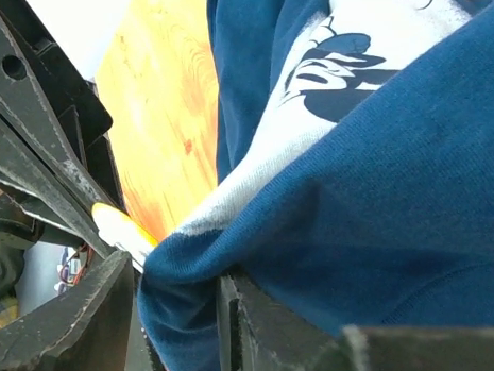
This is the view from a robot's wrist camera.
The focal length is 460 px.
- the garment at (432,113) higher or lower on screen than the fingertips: Higher
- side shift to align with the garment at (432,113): Right: 6.6 cm
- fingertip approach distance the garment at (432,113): 0.8 cm
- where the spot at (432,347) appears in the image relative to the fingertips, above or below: Below
